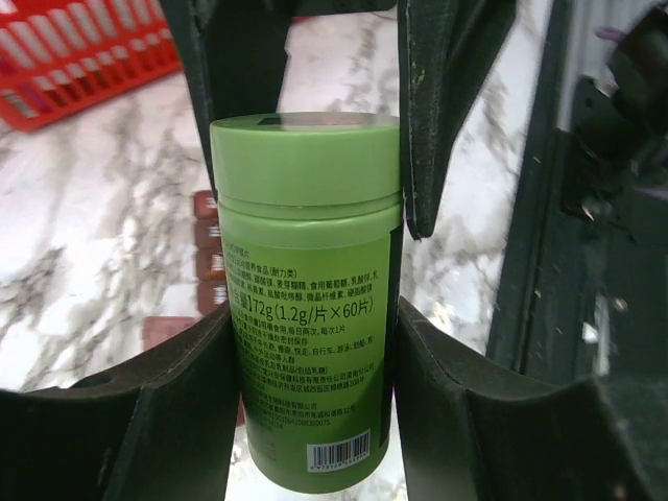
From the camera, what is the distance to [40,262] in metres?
0.348

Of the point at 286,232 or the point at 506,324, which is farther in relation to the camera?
the point at 506,324

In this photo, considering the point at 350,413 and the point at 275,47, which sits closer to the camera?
the point at 350,413

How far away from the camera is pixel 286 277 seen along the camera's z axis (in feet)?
0.300

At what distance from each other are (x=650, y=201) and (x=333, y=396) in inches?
18.34

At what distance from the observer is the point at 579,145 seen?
0.450 meters

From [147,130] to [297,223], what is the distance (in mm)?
394

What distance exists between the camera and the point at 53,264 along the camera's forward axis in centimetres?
34.8

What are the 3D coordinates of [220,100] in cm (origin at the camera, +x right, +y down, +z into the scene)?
(-3.2, -4.2, 11.0)

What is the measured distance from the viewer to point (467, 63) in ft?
0.371

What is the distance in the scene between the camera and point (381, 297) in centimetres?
10.3

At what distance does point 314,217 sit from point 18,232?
0.389 meters

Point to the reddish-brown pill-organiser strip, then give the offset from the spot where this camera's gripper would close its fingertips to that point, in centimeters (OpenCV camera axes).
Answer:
(208,232), offset (-10.3, -3.8, 19.8)

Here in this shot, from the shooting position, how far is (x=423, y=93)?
87mm

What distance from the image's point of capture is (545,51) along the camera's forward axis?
0.511m

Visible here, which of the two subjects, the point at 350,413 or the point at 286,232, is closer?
the point at 286,232

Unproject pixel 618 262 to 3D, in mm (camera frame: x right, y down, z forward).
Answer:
(273, 7, 393)

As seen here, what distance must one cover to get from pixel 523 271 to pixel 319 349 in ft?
1.105
